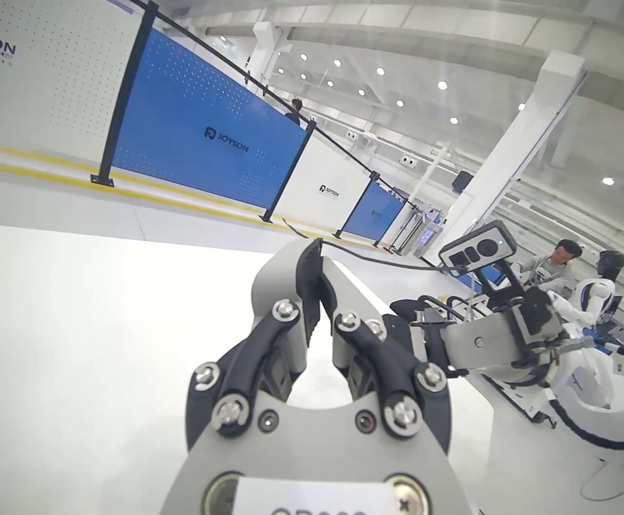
Query: How far apart are the spot at (163,237) and the barrier panels at pixel (195,137) in real space, point to point?
A: 2.0 meters
B: 0.9 meters
Result: B
Query: How far apart are the spot at (258,46) and the spot at (160,41) in real space, point to point?
A: 4.0 meters
B: 2.0 meters
C: 7.9 meters
Result: A
Query: How far apart are the spot at (288,191) and the spot at (127,286) in real space, point to point?
A: 1.4 meters
B: 2.6 meters
Result: B
Query: How far apart are the spot at (246,192) and the spot at (219,170) in real space, point to point?
A: 0.4 meters
B: 0.2 meters
C: 0.1 meters
Result: A
Query: How much distance separates the camera from the spot at (258,46)?
A: 4.3 meters
B: 41.7 meters
C: 9.2 meters
D: 19.6 meters
Result: A
Query: What distance is the spot at (288,191) from the camera at?
A: 2.8 meters
B: 1.6 meters
Result: A
Query: Give me the depth of the spot at (246,192).
A: 2.4 meters
B: 1.5 meters
C: 0.9 meters
Result: A
